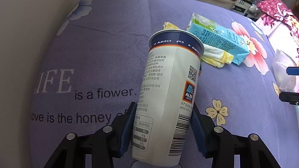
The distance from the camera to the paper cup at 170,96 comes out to 90 mm.
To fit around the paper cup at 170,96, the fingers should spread 45 mm.
